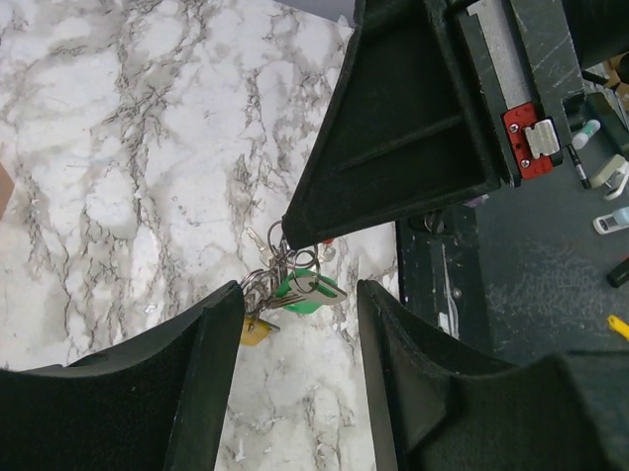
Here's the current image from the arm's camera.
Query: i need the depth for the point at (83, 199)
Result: The depth is 15.3 inches.
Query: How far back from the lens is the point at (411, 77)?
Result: I'd estimate 4.8 inches.
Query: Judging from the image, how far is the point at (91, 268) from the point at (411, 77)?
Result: I'd say 13.9 inches.
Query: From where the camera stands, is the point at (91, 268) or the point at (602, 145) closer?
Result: The point at (91, 268) is closer.
